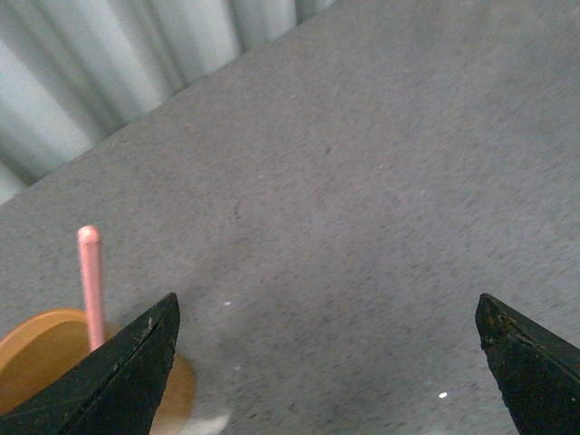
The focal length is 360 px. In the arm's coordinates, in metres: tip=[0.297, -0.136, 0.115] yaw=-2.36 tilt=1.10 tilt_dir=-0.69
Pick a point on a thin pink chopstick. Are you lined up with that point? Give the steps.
Thin pink chopstick: pixel (89, 236)
Where the gripper would land if lowered vertically: (349, 398)
Offset right in the image ≈ -0.092 m
Offset up in the image ≈ 0.036 m
Image right, in the arm's axes = (cos(yaw), sin(yaw)) = (cos(-2.36), sin(-2.36)) = (-0.710, -0.704)
Image up, in the arm's axes = (-sin(yaw), cos(yaw)) = (0.704, -0.710)
Move = offset right × image right + offset up × image up = -0.092 × (-0.710, -0.704) + 0.036 × (0.704, -0.710) = (0.091, 0.039) m
New position = tip + move = (0.297, -0.136) + (0.091, 0.039) = (0.388, -0.097) m
Length of the move = √(0.091² + 0.039²) = 0.099 m
Lined up (within 0.02 m)? 0.099 ≥ 0.02, so no
